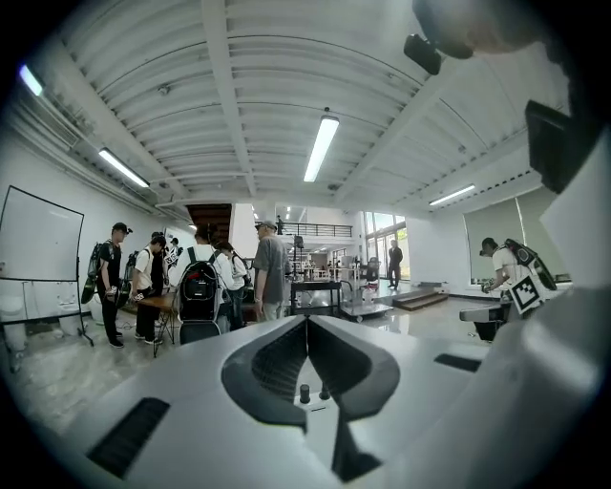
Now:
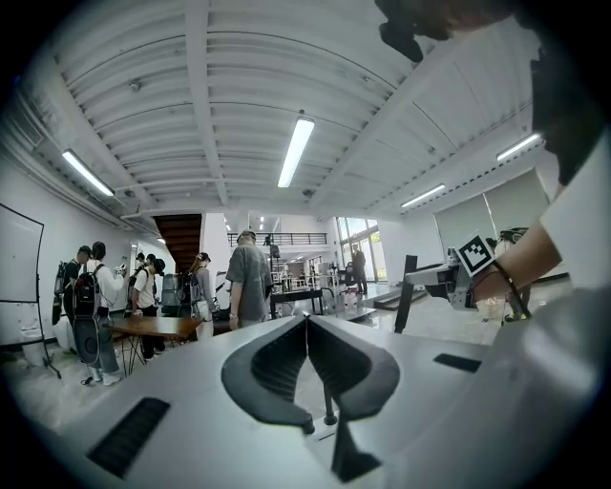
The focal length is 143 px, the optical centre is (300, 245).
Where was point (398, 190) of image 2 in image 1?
[427, 187]
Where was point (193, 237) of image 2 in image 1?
[223, 224]
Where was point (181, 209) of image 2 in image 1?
[213, 199]
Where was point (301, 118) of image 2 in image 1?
[325, 117]
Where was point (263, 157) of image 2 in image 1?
[290, 152]
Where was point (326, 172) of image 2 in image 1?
[351, 167]
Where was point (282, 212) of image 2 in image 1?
[308, 204]
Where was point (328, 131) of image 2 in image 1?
[354, 127]
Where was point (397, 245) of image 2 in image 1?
[423, 244]
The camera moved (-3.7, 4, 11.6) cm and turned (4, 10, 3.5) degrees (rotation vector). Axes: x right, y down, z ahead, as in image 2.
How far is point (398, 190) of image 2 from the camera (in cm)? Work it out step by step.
In image 1: (427, 187)
Lens distortion: too large to triangulate
Depth by eye ~ 292.2 cm
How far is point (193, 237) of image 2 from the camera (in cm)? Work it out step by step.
In image 1: (223, 224)
Lens distortion: too large to triangulate
Depth by eye ~ 331.4 cm
